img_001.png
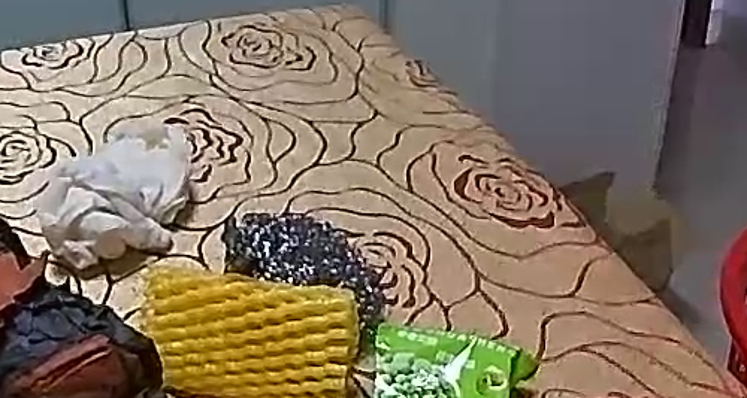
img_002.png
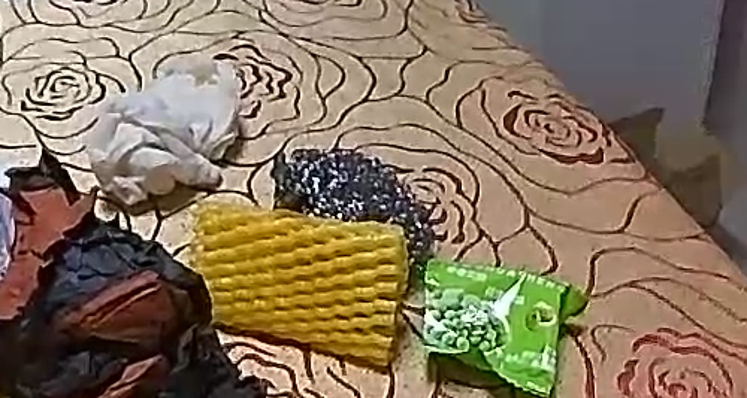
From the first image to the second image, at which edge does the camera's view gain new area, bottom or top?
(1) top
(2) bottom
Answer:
2
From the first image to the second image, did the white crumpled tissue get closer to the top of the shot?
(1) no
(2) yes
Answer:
2
